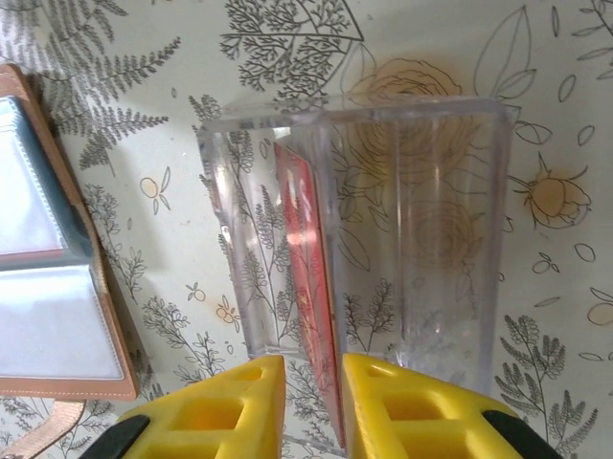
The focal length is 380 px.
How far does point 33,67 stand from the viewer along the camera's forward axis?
14.7 cm

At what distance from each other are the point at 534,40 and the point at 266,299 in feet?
0.432

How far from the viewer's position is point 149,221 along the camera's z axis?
0.161 meters

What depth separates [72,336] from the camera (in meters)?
0.181

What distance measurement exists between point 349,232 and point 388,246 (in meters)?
0.015

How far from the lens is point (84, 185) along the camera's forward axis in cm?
16.2

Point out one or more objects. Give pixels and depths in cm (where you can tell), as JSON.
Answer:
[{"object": "small clear plastic box", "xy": [421, 210]}, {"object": "holder", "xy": [48, 286], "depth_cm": 17.3}]

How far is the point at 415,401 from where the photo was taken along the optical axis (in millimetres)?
71

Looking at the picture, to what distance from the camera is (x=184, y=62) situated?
0.434ft

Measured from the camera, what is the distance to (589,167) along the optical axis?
0.116 metres

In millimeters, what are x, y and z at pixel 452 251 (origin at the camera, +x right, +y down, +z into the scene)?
(52, 8, 135)

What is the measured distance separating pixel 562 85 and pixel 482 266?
0.063 metres

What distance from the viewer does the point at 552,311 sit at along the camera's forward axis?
13.5cm

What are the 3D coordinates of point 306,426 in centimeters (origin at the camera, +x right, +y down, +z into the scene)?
(-0.2, 9.8, 18.5)

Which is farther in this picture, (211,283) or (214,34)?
(211,283)

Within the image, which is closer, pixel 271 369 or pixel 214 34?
pixel 271 369

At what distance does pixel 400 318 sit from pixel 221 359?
0.090m

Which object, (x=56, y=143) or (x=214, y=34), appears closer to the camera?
(x=214, y=34)
